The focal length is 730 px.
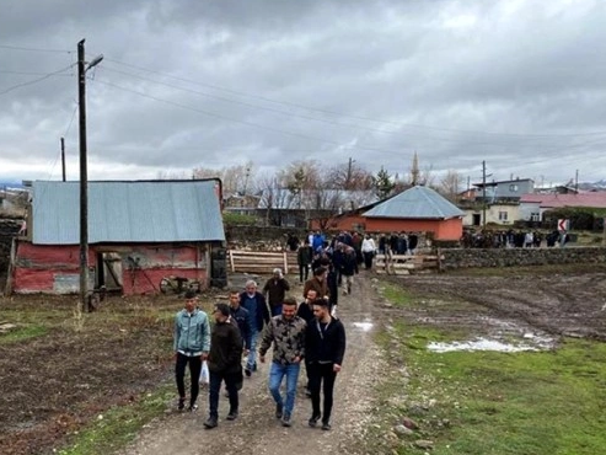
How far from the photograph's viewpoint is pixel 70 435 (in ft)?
31.4

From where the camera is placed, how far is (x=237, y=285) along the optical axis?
93.6 feet

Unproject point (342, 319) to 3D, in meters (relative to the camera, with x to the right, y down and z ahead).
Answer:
(1.06, 2.48, 19.89)

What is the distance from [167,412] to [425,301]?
51.9 ft

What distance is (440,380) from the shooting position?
43.7 feet

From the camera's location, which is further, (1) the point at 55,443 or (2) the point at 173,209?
(2) the point at 173,209

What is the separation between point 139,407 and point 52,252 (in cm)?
1741

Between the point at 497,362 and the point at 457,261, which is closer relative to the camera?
the point at 497,362

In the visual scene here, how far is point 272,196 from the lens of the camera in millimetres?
68046

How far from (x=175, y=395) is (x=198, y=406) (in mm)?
875

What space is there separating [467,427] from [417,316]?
10916 millimetres

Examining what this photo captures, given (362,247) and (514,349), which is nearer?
(514,349)

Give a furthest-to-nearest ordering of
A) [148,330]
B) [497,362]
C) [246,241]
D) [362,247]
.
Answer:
[246,241] → [362,247] → [148,330] → [497,362]

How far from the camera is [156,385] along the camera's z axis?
12.4 metres

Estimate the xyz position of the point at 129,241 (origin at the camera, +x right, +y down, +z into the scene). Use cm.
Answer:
(-648, 53, 2699)

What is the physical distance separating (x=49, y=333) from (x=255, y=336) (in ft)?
26.4

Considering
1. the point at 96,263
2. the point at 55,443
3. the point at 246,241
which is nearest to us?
the point at 55,443

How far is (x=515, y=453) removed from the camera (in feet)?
31.1

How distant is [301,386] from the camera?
1160 centimetres

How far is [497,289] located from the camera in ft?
96.1

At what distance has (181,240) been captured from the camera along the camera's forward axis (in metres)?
27.5

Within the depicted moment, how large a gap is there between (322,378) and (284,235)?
37375 millimetres

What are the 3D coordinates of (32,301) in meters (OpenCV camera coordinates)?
(-9.33, 2.57, 24.66)
